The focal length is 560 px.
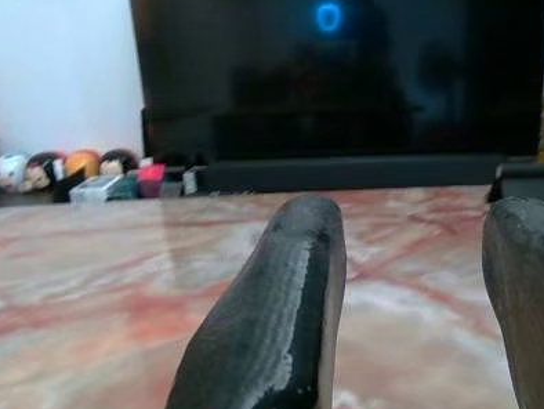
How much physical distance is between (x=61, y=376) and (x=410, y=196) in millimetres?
545

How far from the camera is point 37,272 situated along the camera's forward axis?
609mm

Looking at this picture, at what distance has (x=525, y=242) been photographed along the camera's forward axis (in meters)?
0.075

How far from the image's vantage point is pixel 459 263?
1.732 feet

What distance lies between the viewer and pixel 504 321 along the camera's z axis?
0.285 feet

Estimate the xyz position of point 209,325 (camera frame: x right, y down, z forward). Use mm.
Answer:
(-7, 14, 66)

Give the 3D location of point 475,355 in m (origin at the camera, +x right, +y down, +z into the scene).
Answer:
(0.138, 0.103, 0.362)

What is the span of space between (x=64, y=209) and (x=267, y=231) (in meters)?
0.909

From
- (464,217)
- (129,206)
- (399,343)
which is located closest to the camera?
(399,343)

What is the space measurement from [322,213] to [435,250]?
0.508 meters

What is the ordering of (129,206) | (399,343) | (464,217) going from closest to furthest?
(399,343), (464,217), (129,206)

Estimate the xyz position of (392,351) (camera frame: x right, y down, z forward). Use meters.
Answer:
(0.084, 0.103, 0.378)

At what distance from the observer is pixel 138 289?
536 mm

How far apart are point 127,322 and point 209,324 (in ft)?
1.391

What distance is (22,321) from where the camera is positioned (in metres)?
0.494

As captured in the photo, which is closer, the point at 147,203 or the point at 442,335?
the point at 442,335

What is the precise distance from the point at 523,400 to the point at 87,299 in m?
0.496

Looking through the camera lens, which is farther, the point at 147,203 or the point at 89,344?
the point at 147,203

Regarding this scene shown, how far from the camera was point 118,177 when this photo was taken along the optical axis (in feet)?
5.373

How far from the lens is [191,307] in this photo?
19.09 inches

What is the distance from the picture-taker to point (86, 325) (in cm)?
47.0
